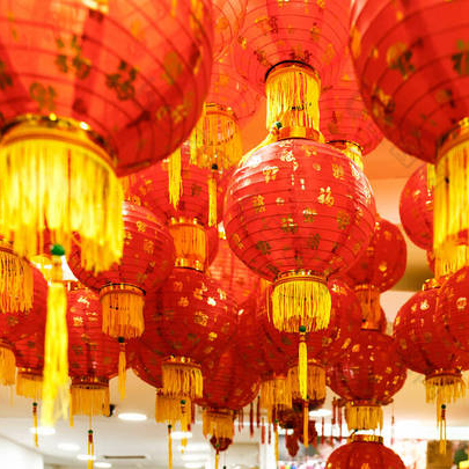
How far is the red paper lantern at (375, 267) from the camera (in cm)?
225.4
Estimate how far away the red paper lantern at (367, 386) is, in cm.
223.8
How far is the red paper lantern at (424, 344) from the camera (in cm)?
196.9
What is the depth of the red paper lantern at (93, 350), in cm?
188.0
